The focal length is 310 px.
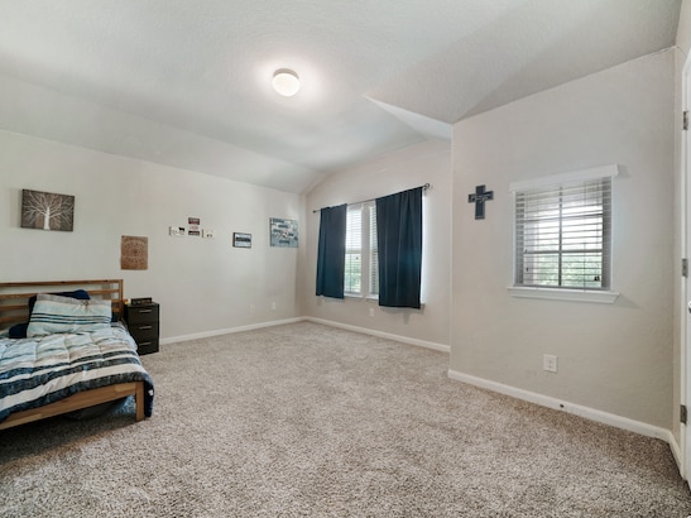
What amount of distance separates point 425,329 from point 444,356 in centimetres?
48

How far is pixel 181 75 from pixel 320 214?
3079 millimetres

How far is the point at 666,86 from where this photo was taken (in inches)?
77.1

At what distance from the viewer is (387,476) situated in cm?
157

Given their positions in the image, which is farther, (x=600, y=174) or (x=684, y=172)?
(x=600, y=174)

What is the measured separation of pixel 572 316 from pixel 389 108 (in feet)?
7.61

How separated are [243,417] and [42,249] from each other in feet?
9.72

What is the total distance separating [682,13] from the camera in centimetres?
173

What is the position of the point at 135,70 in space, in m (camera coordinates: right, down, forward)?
(-1.67, -1.49, 2.41)

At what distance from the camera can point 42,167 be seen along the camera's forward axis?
3.17m

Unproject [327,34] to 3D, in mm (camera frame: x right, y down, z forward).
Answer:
(-124, -1489, 2073)

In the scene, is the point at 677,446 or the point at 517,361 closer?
the point at 677,446

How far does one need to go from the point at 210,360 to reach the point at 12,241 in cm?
230

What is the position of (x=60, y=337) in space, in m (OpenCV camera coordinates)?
(-2.35, 0.65, 2.47)

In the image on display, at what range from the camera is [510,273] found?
255 cm

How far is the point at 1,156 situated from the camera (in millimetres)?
2955

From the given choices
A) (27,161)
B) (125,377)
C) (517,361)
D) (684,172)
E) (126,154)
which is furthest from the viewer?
(126,154)

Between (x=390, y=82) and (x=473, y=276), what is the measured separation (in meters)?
1.77

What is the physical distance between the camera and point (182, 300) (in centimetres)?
414

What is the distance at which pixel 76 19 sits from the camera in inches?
74.8

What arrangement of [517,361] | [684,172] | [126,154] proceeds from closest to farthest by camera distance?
[684,172] < [517,361] < [126,154]

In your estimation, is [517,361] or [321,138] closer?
[517,361]

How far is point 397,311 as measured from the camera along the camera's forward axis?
428 cm
